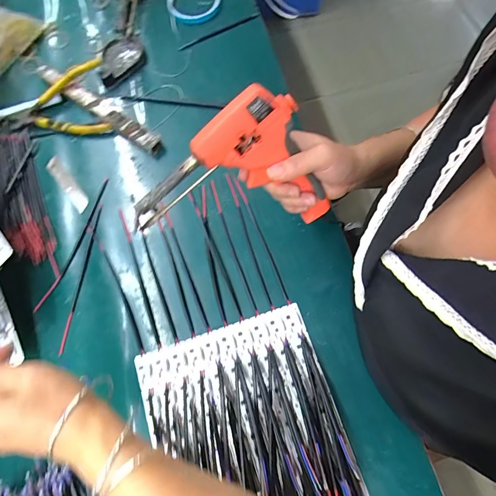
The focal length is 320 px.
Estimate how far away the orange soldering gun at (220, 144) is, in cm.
31.8
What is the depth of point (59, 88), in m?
0.450
